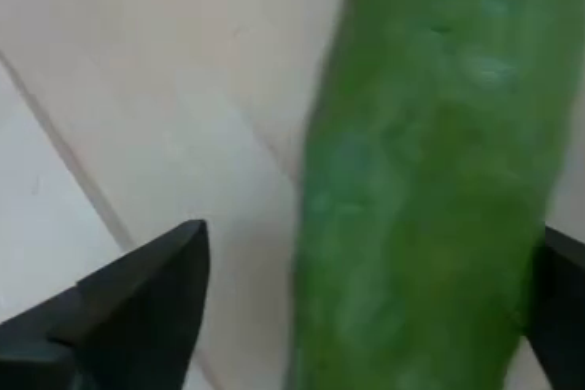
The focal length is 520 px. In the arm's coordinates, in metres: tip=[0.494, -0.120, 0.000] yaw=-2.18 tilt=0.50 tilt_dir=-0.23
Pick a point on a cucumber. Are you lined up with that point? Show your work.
Cucumber: at (447, 152)
Going straight down, the gripper lands at: (356, 246)
Gap right in the picture ≈ 0.018 m
Gap up in the picture ≈ 0.018 m
Picture right, in the arm's axes = (cos(yaw), sin(yaw)) = (cos(-2.18), sin(-2.18)) = (-0.572, -0.820)
Picture up, in the arm's axes = (-sin(yaw), cos(yaw)) = (0.820, -0.572)
Move = gap right × picture right + gap up × picture up = 0.018 × (-0.572, -0.820) + 0.018 × (0.820, -0.572) = (0.004, -0.025) m
Target = tip + move = (0.494, -0.120) + (0.004, -0.025) = (0.498, -0.145) m
Distance to move = √(0.004² + (-0.025)²) = 0.025 m
Lined up (within 0.02 m)? 0.025 ≥ 0.02, so no
